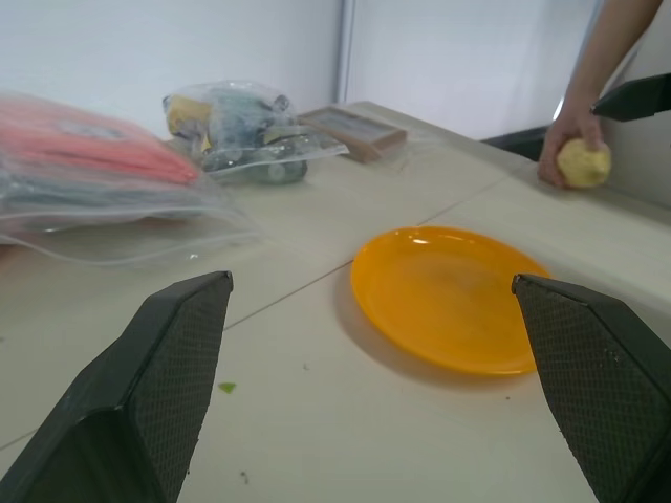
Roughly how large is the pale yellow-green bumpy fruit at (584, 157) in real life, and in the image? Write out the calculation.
True size ≈ 6.8 cm
Edge pixels: (584, 140), (584, 189)
Apparent size = 189 − 140 = 49 px
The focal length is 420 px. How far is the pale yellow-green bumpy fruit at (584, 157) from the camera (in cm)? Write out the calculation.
Depth = focal length × true size ÷ apparent size = 420 × 6.8 ÷ 49 = 58.3 cm
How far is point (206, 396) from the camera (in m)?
0.083
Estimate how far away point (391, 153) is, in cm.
67.5
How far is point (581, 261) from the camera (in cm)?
44.1
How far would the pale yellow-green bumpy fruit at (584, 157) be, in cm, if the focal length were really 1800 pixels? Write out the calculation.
Depth = focal length × true size ÷ apparent size = 1800 × 6.8 ÷ 49 = 249.8 cm
